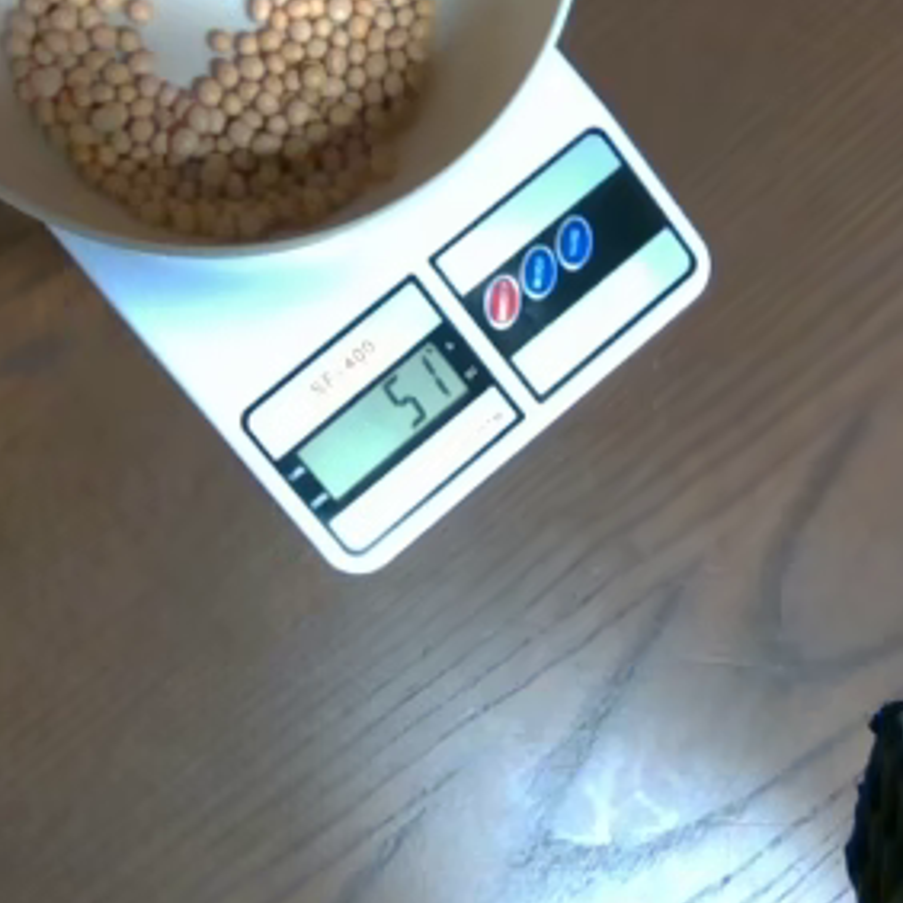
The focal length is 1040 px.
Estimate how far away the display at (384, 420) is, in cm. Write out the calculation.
Real size ≈ 5.1 cm
Opposite edges: (318, 477), (450, 365)
Size in pixels = √((450 − 318)² + (477 − 365)²) = 173 px
Distance = focal length × real size / size in pixels = 1040 × 5.1 / 173 = 30.7 cm
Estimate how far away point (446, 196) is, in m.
0.310
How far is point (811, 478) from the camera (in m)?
0.336
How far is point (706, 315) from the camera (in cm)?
33.7
